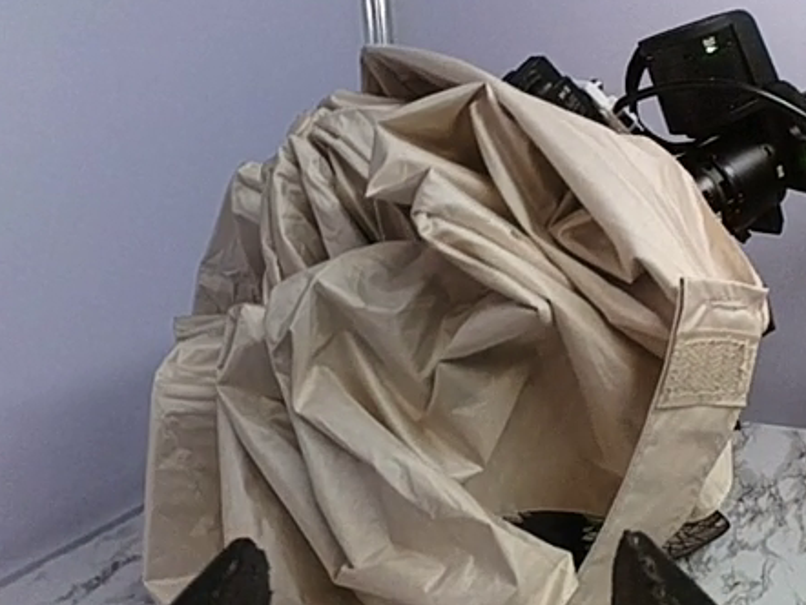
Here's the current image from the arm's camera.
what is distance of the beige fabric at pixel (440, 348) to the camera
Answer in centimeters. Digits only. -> 17
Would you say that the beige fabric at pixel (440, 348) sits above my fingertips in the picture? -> yes
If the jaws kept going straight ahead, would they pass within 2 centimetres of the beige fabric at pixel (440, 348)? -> yes
